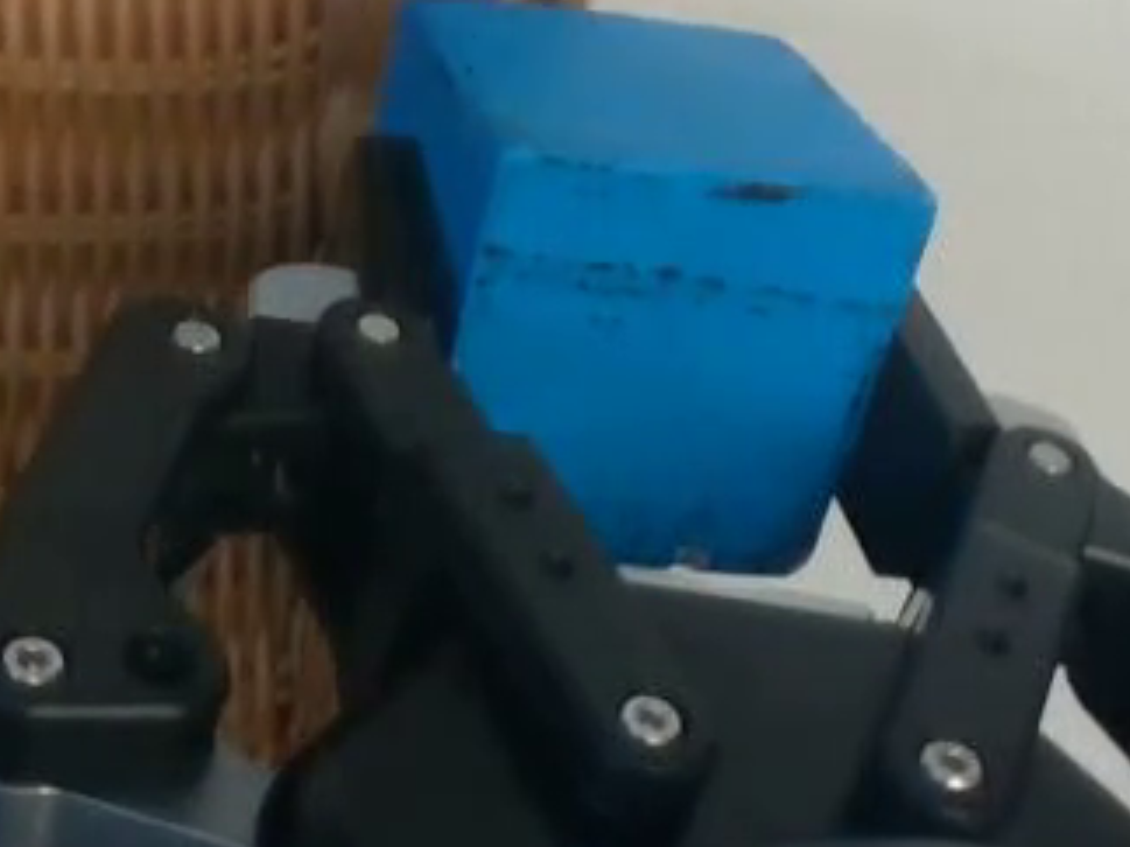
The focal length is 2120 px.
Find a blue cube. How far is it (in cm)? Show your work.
Pixel: (683, 229)
Edges: (450, 265), (897, 325)
Apparent size = sqrt((897 - 450)**2 + (325 - 265)**2) = 451 px
Physical size ~ 4.5 cm
Depth = focal length * physical size / apparent size = 2120 * 4.5 / 451 = 21.2 cm
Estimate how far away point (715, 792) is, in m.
0.14
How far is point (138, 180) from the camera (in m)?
0.34
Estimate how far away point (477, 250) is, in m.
0.20
